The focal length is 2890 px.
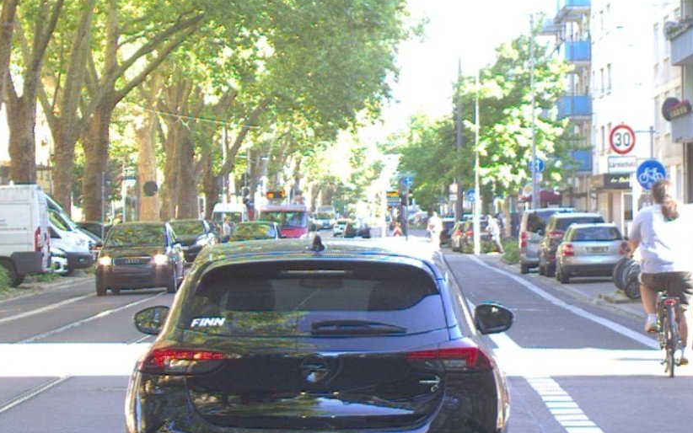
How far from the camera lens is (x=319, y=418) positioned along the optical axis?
11979 millimetres

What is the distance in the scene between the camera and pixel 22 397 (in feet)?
81.3

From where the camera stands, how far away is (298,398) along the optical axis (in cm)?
1203

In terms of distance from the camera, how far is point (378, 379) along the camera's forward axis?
11958 millimetres

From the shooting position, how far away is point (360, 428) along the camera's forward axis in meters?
12.0

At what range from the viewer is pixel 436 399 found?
39.5ft

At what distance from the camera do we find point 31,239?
69.2 m

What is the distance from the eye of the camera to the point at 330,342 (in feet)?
39.9

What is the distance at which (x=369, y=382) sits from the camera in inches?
475
